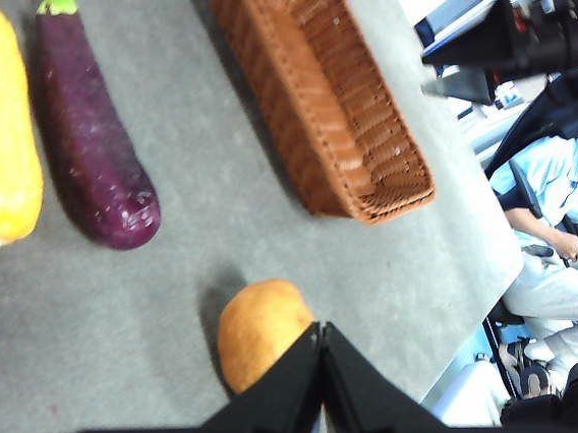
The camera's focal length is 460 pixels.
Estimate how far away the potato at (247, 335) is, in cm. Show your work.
Real size ~ 6.3 cm
Opposite edges: (219, 364), (296, 287)
Size in pixels = sqrt((296 - 219)**2 + (364 - 287)**2) = 109 px
Distance = focal length * real size / size in pixels = 460 * 6.3 / 109 = 26.6 cm
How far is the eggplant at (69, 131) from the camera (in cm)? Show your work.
Real size ~ 4.2 cm
Opposite edges: (43, 143), (116, 112)
Size in pixels = sqrt((116 - 43)**2 + (143 - 112)**2) = 79 px
Distance = focal length * real size / size in pixels = 460 * 4.2 / 79 = 24.5 cm
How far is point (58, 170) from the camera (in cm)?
25.3
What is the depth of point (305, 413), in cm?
9.8
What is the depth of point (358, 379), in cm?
9.5
